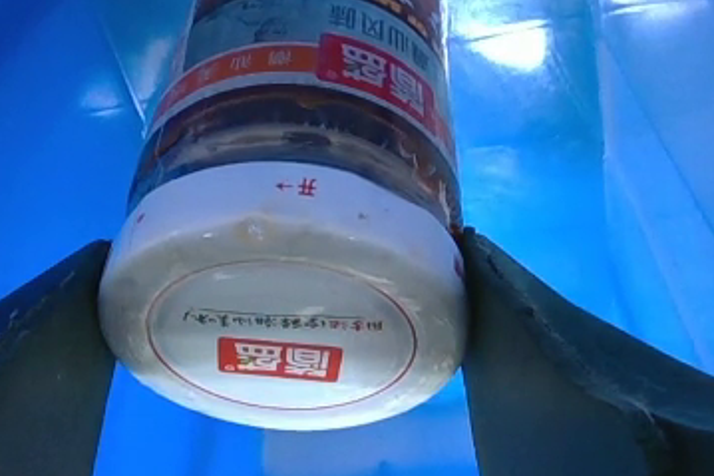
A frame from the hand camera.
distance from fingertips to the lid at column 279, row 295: 35 millimetres.
